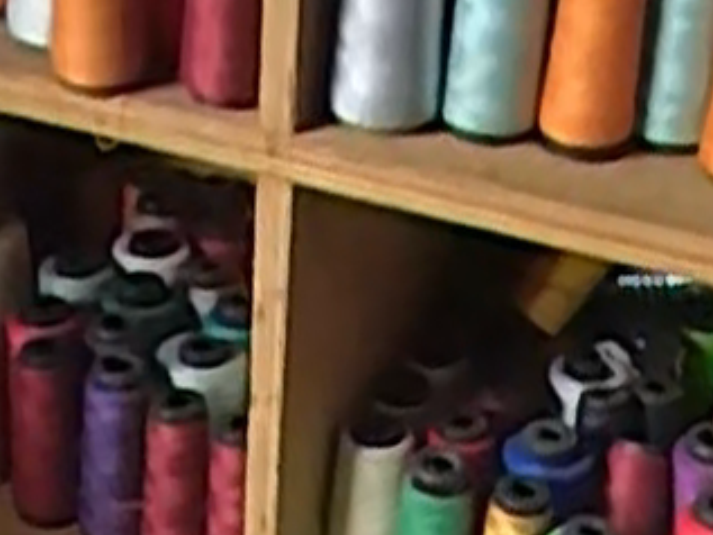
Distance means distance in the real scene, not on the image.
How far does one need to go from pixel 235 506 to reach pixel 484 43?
311mm

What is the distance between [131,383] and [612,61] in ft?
1.159

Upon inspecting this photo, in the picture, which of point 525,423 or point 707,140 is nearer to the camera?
point 707,140

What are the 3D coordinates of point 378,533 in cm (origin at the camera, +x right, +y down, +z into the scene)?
(1.2, 14.5, 91.2)

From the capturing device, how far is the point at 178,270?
1052mm

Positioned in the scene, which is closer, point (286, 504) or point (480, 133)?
point (480, 133)

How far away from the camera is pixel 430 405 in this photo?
94.9 centimetres

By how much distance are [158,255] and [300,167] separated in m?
0.336

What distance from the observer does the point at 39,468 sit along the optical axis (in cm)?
99.5

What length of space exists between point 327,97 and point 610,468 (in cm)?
28.7

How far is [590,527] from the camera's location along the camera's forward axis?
2.727 feet

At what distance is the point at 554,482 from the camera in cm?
87.8

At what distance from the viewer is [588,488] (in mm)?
887

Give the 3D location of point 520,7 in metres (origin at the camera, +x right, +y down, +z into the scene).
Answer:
(0.072, -0.114, 0.724)

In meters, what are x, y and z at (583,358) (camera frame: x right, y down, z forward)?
(0.131, 0.053, 0.960)

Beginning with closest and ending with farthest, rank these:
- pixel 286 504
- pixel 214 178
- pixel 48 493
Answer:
1. pixel 286 504
2. pixel 48 493
3. pixel 214 178

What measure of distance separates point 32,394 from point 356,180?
296 mm

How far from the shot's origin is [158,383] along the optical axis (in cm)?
94.4

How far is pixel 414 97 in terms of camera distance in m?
0.750

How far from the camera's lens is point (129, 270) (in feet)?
3.445

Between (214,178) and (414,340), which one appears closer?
(414,340)

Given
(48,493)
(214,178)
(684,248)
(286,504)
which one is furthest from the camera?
(214,178)

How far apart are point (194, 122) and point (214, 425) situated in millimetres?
193
